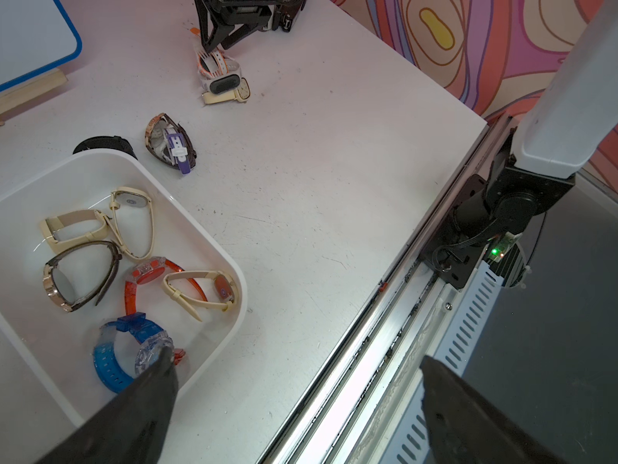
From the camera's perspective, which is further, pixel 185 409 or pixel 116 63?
pixel 116 63

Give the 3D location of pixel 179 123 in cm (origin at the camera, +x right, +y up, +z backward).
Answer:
(-17.8, 13.8, -34.4)

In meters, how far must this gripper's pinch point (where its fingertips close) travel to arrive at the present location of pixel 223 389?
0.221

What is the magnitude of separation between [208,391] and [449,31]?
71.1 centimetres

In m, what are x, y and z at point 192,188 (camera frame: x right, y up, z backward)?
(-0.158, 0.056, -0.342)

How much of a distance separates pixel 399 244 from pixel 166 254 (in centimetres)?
31.3

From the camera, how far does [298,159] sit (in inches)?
15.70

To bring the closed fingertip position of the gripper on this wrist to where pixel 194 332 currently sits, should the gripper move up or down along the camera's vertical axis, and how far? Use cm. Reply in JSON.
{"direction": "down", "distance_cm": 5.4}

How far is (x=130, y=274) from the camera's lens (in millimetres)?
264

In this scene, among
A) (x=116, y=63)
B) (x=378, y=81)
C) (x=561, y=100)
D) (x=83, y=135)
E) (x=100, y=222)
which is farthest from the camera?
(x=378, y=81)

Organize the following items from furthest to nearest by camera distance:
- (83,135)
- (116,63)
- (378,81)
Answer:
(378,81) → (116,63) → (83,135)

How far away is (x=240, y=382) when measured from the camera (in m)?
0.276

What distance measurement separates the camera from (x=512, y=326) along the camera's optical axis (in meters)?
0.374

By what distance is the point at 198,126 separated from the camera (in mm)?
379

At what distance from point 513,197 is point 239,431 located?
0.375 m

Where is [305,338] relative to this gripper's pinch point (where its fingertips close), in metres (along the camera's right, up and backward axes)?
(0.000, -0.069, -0.213)

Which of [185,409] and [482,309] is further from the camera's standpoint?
[482,309]

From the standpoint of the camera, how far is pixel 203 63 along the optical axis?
1.237ft

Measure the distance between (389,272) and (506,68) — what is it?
18.09 inches

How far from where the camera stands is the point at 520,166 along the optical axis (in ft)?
0.940

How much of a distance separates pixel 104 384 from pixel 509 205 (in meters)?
0.462

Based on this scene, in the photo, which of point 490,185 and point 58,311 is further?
point 490,185

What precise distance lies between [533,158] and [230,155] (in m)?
0.359

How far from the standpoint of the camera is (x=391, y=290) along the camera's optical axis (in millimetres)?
357

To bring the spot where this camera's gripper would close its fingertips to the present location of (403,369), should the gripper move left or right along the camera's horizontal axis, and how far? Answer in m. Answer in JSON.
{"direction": "right", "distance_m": 0.117}

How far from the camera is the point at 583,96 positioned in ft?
0.745

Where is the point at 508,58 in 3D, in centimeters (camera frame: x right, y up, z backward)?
(37.4, 30.4, -50.3)
